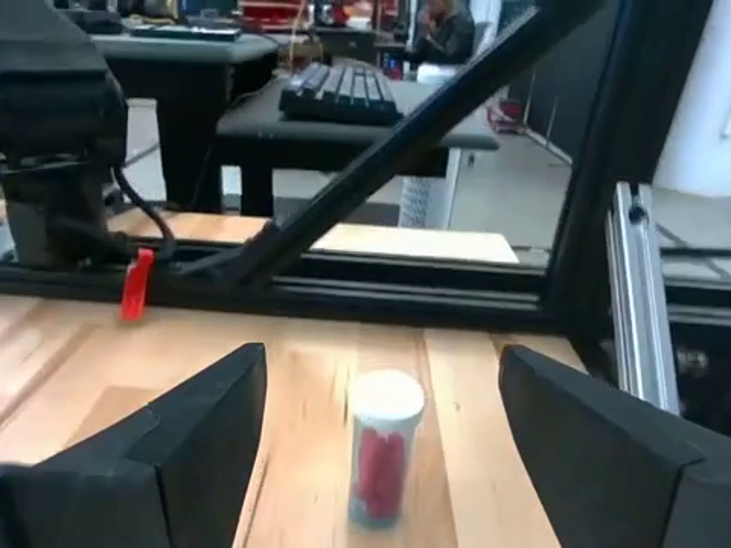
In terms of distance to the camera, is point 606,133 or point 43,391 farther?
point 606,133

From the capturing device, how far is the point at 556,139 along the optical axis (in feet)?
14.123

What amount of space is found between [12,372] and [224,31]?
59.0 centimetres

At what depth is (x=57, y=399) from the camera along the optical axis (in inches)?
9.48

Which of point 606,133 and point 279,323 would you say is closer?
point 606,133

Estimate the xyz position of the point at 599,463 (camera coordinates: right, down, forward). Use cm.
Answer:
(3.4, 2.8, 7.3)

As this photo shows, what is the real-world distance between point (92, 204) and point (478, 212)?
2762mm

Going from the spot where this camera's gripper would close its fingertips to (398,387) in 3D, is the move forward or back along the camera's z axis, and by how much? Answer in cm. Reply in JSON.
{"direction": "forward", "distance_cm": 7.3}

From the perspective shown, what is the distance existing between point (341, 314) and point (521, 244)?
236.5 centimetres

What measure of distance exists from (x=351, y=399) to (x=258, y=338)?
7.7 cm

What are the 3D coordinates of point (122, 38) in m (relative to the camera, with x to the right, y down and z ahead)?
(-0.289, -0.279, 0.569)

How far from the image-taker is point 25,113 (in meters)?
0.275

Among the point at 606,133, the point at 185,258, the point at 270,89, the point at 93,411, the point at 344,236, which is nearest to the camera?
the point at 93,411

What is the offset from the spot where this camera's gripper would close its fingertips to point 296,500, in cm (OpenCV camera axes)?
(-3.4, 7.4, 9.3)

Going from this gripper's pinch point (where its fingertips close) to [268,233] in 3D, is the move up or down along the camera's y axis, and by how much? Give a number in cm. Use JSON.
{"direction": "up", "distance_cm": 4.6}

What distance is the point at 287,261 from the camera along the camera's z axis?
0.316m

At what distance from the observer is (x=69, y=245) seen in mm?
324

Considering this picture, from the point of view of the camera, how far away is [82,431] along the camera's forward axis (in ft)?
0.736

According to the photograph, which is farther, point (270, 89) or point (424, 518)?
point (270, 89)

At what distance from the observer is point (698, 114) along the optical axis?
10.847ft

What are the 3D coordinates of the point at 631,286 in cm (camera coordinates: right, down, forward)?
(14.2, 0.7, 27.0)

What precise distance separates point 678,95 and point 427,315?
7.21 inches

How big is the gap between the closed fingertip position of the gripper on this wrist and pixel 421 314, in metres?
0.222

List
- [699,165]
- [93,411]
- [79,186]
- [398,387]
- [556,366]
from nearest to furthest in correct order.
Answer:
[556,366] < [398,387] < [93,411] < [79,186] < [699,165]

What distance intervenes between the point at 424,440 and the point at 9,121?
0.290 metres

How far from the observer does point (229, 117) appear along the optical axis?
0.601 metres

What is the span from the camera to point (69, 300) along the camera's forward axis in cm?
32.5
